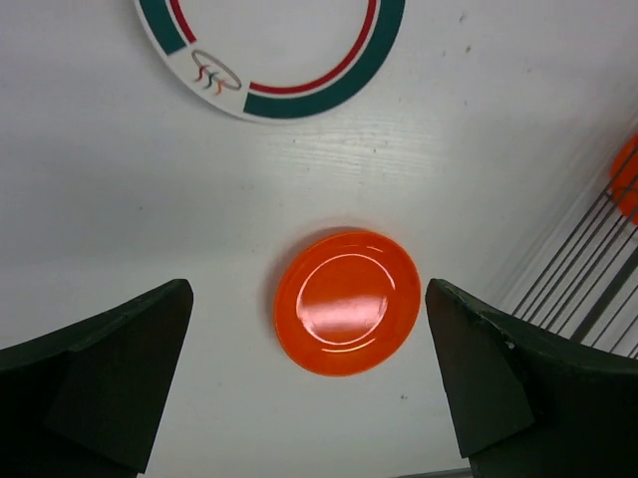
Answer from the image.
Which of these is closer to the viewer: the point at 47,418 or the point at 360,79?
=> The point at 47,418 is nearer the lens.
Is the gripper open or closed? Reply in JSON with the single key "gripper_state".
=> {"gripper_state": "open"}
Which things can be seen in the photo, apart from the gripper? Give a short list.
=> Orange plate, white plate with green and red rim, wire rack, another orange object, white surface
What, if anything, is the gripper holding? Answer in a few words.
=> Nothing
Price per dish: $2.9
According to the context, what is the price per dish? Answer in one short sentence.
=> The price per dish is $2.9.
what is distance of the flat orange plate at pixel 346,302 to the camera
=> Around 384 mm.
